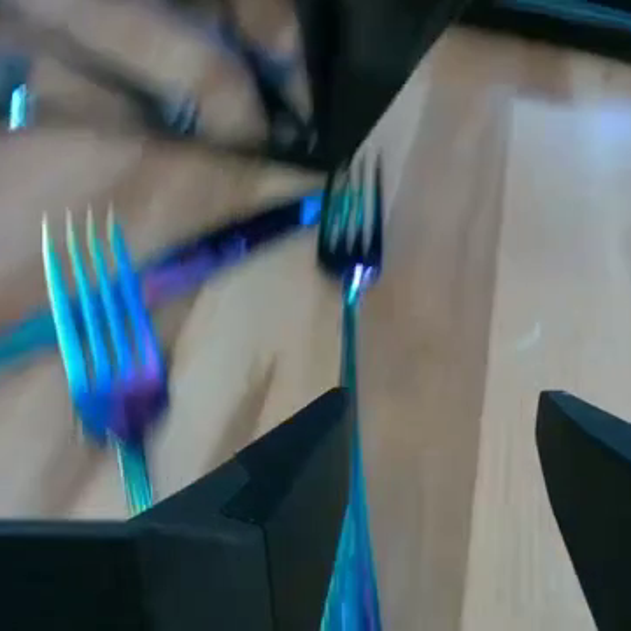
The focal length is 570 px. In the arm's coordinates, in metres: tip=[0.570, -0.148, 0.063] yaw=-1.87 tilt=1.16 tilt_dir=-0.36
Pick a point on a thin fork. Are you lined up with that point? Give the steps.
Thin fork: pixel (118, 379)
Going straight down, the gripper lands at: (393, 536)
Offset right in the image ≈ -0.080 m
Offset up in the image ≈ 0.039 m
Image right, in the arm's axes = (cos(yaw), sin(yaw)) = (cos(-1.87), sin(-1.87)) = (-0.295, -0.956)
Image up, in the arm's axes = (-sin(yaw), cos(yaw)) = (0.956, -0.295)
Move = offset right × image right + offset up × image up = -0.080 × (-0.295, -0.956) + 0.039 × (0.956, -0.295) = (0.061, 0.065) m
New position = tip + move = (0.570, -0.148) + (0.061, 0.065) = (0.631, -0.083) m
Length of the move = √(0.061² + 0.065²) = 0.089 m
Lined up (within 0.02 m)? 0.089 ≥ 0.02, so no
